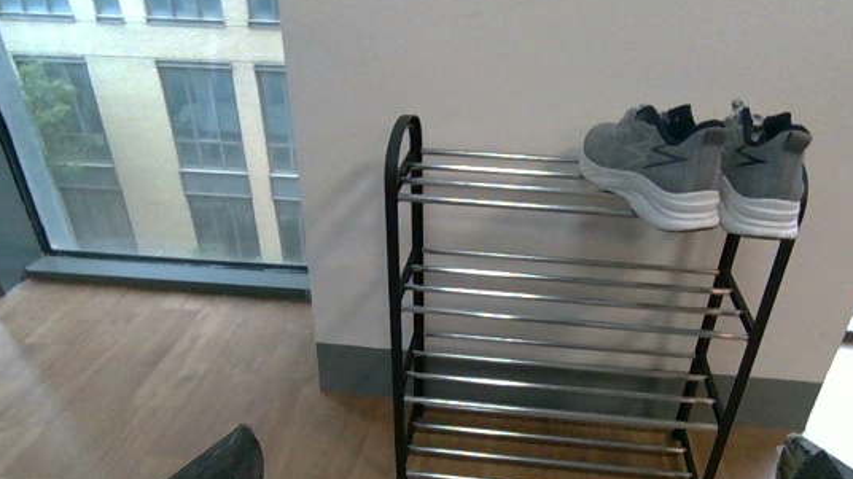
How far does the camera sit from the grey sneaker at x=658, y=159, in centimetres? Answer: approx. 63.7 cm
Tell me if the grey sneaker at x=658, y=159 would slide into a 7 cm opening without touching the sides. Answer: nope
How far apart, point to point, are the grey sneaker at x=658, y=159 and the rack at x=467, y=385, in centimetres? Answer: approx. 55.5 cm
